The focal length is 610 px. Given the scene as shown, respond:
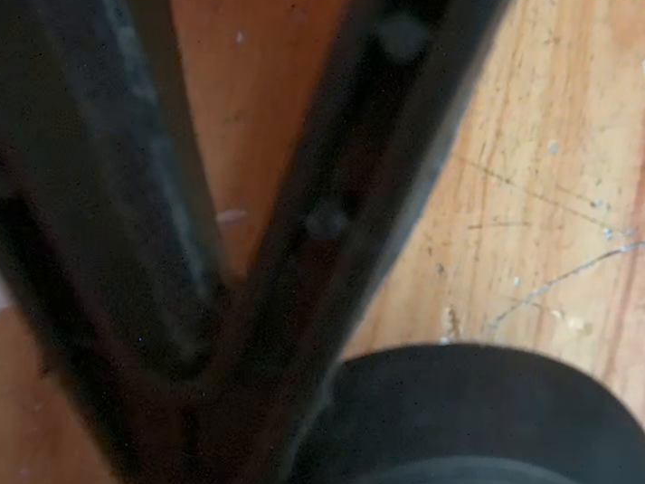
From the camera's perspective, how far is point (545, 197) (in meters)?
0.111

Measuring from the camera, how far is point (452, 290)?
0.359 ft

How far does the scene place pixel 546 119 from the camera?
0.115 metres

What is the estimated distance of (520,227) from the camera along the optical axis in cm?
11.0

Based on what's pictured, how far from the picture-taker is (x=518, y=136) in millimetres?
115

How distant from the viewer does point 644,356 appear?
0.100 m

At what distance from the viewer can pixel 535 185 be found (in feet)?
0.368

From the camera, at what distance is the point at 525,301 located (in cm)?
10.7
